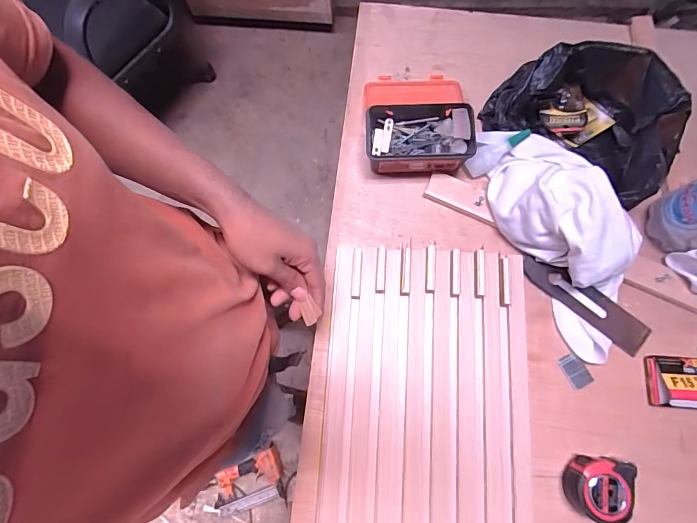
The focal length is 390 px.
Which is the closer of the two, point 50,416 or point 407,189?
point 50,416

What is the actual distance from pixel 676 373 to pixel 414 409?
12.66 inches

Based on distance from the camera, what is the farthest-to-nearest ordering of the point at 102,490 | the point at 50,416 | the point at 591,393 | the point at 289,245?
the point at 591,393
the point at 289,245
the point at 102,490
the point at 50,416

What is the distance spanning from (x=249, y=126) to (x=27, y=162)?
1515 millimetres

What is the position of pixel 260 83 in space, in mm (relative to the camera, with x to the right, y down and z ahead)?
(-381, -771, 1690)

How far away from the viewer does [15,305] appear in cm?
17.1

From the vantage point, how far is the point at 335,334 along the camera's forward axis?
51.9 cm

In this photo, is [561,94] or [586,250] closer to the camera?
[586,250]

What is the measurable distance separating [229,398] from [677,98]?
24.19 inches

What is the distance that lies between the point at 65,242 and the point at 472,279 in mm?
445

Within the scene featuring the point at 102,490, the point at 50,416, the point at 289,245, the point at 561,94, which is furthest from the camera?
the point at 561,94

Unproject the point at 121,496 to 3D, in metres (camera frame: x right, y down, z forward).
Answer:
(-0.135, 0.139, 0.231)

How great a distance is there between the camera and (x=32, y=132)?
187 millimetres

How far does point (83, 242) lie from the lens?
0.679 ft

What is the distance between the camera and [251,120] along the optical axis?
158.7 centimetres

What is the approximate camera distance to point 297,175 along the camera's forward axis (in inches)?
60.10

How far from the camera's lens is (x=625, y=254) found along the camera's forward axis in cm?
45.1

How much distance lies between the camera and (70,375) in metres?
0.194

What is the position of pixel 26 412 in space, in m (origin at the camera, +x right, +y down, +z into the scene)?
(-0.142, 0.067, 0.172)

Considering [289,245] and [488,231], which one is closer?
[289,245]

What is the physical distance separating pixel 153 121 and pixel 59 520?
0.322m

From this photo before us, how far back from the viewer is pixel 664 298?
1.715ft

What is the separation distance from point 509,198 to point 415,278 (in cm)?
16.4
